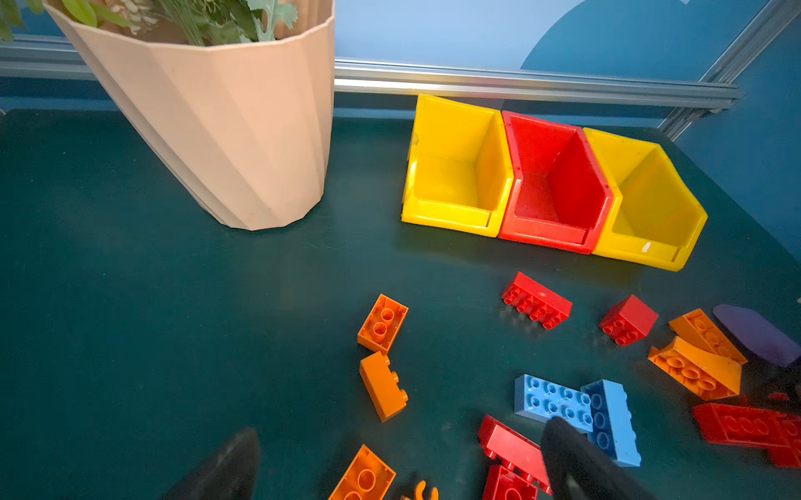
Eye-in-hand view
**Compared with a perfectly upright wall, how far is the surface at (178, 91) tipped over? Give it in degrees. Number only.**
8

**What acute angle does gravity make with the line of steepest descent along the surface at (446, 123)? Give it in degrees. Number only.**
6

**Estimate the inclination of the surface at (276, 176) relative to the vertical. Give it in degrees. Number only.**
5

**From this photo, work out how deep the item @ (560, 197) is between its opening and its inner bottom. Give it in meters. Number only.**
0.075

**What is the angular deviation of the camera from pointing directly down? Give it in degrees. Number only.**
39

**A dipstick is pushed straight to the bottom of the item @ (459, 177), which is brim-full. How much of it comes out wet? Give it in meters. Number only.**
0.074

